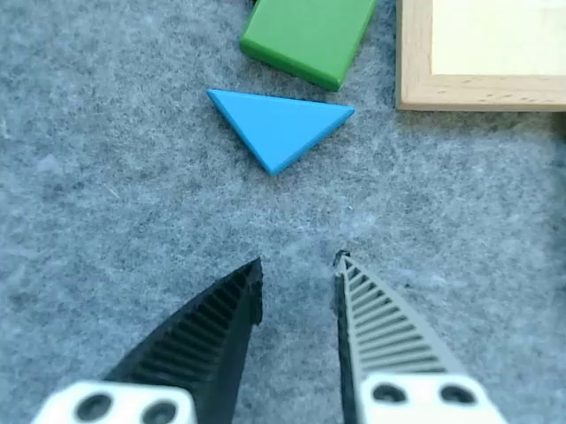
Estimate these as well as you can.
How far from the camera would you say the blue triangle at (281, 128) is?
[a] 20.2 cm
[b] 33.5 cm
[c] 12.2 cm

[c]

What's the depth to the spot at pixel (375, 193)?
[a] 49.1 cm
[b] 31.4 cm
[c] 20.1 cm
[d] 12.8 cm

[d]

Checking: how far is the wooden tray at (460, 93) from my camera right now?
[a] 12.2 cm
[b] 18.5 cm

[a]

